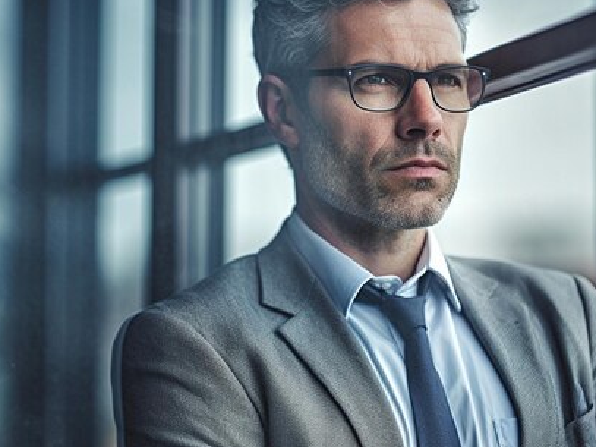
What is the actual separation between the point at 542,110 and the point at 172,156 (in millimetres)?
610

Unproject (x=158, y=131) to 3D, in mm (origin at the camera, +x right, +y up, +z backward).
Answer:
(-215, 143, -1598)

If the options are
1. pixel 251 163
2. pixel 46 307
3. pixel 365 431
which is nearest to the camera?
pixel 365 431

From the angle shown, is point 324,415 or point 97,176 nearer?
point 324,415

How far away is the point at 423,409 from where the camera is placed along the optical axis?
1.25m

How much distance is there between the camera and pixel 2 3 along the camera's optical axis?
1.75 meters

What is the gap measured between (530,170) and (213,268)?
1.58 ft

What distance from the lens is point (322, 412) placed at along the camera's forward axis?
1232mm

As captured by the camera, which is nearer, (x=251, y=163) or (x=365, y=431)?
(x=365, y=431)

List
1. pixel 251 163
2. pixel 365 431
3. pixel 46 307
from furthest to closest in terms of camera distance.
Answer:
pixel 46 307 → pixel 251 163 → pixel 365 431

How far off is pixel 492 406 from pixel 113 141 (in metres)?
0.76

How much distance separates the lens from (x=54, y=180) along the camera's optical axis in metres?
1.72

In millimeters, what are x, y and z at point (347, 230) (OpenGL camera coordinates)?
(62, -9, -1298)

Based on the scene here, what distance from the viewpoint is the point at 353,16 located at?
1252 mm

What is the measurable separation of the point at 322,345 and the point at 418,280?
5.6 inches

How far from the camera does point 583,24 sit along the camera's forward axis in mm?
1181

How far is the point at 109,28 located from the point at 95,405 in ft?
1.96

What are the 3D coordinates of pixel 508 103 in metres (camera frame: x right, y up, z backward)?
(0.24, 0.14, -1.20)

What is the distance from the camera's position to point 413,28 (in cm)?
123

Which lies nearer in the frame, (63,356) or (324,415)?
(324,415)

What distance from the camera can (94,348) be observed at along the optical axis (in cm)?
164

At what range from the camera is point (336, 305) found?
1.30 meters

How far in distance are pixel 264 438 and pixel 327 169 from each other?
34cm
